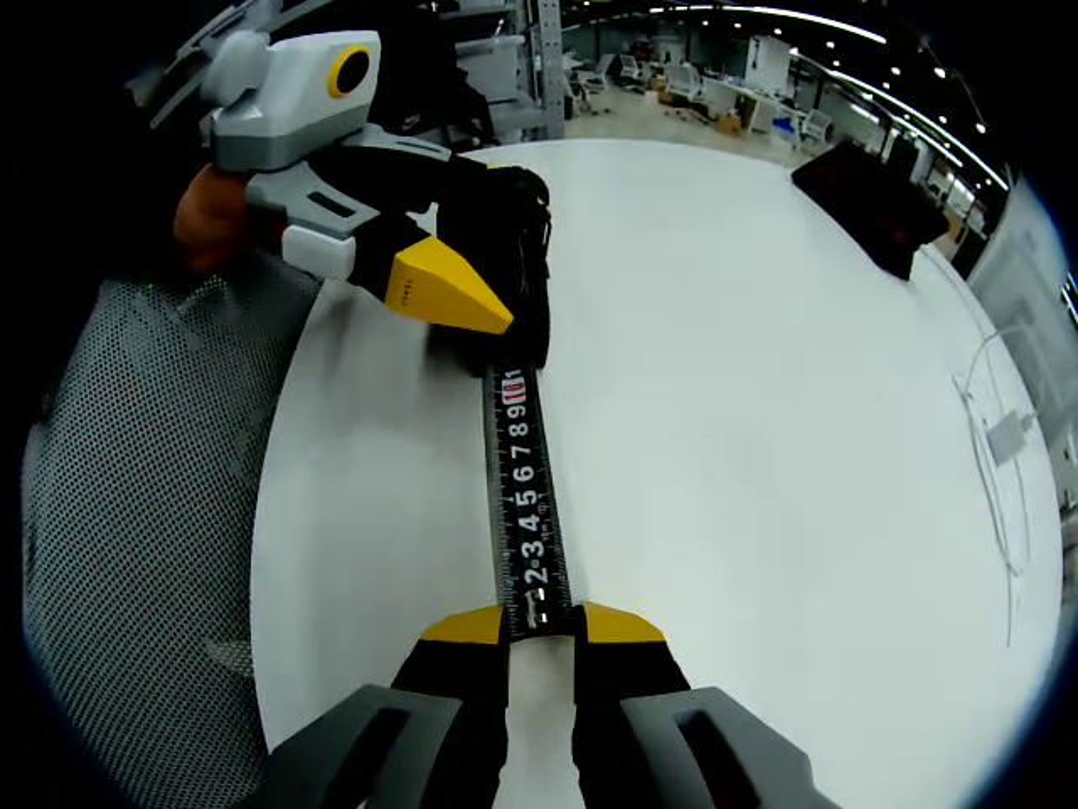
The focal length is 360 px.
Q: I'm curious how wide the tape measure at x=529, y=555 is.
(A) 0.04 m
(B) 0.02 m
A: (B)
